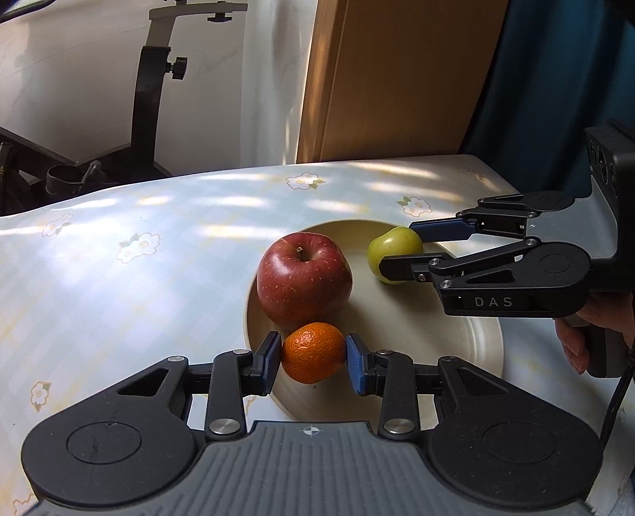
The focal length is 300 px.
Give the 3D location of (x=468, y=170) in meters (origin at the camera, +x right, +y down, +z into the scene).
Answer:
(0.282, -0.176, 0.459)

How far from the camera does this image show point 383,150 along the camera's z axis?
17.91 inches

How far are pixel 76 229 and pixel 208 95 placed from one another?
731 millimetres

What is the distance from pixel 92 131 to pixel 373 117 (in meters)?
0.86

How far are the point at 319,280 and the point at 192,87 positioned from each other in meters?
0.88

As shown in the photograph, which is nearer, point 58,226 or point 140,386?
point 140,386

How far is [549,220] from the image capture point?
148 millimetres

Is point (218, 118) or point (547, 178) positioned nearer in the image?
point (547, 178)

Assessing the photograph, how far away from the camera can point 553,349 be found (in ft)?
0.74

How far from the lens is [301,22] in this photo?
1.188 ft

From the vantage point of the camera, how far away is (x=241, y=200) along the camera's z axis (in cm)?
31.2

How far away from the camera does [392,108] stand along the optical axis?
39.9cm

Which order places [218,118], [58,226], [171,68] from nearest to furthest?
[58,226] < [171,68] < [218,118]

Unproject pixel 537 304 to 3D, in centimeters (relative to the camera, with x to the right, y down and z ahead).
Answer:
(11.1, 1.8, 11.5)

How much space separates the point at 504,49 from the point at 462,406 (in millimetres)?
603

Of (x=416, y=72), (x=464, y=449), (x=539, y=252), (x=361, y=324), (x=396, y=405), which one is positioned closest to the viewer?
(x=464, y=449)

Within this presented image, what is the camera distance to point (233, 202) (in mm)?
307

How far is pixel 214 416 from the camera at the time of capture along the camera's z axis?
2.58 inches

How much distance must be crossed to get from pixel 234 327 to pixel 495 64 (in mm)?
602

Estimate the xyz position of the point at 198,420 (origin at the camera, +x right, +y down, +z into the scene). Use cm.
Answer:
(-6.9, 9.3, 15.5)

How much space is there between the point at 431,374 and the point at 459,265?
87mm

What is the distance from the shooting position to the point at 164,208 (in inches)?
11.36

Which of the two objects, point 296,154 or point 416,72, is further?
point 296,154
